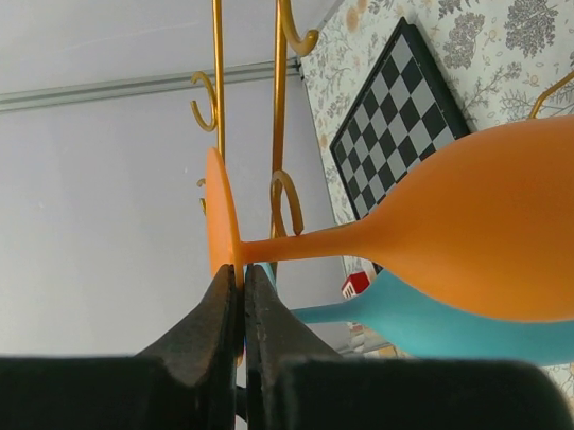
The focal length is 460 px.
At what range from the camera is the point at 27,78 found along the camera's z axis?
0.824 m

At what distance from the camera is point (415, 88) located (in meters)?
0.600

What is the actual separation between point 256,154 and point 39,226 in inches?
19.02

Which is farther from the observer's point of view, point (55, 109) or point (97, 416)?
point (55, 109)

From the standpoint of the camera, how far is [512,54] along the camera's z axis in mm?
477

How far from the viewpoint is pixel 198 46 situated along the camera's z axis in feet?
2.805

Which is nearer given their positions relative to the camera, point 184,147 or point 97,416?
point 97,416

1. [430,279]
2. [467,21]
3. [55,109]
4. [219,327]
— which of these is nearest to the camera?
[219,327]

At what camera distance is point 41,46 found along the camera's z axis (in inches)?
28.40

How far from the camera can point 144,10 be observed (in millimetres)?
687

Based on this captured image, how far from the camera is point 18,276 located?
871 mm

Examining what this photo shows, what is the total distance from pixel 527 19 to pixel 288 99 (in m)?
0.656

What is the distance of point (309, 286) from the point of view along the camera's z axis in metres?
1.042

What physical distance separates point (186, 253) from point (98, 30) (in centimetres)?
47.0

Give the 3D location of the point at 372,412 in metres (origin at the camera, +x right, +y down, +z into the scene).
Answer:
(0.006, 0.014, 0.032)

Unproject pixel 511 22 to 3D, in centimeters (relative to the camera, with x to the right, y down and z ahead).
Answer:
(22.1, -19.1, 47.1)

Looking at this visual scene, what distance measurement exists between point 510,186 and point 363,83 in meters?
0.638

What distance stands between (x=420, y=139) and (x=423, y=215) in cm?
47.5

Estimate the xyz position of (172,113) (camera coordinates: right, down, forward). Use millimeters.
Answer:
(-252, -222, 984)

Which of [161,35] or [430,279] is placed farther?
[161,35]

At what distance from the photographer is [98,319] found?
2.981 feet

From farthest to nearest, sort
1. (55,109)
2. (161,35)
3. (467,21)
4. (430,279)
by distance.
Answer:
(55,109) > (161,35) > (467,21) > (430,279)

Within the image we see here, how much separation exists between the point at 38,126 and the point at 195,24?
40.7 cm
